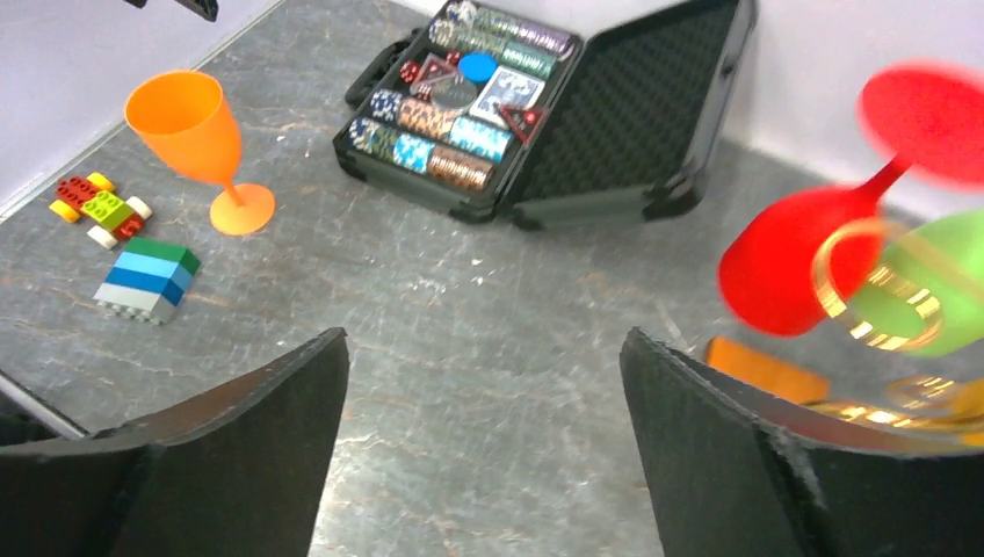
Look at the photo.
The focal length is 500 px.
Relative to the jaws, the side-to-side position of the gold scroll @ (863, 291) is 24.6 cm right.
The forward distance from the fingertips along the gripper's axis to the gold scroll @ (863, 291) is 11.7 cm.
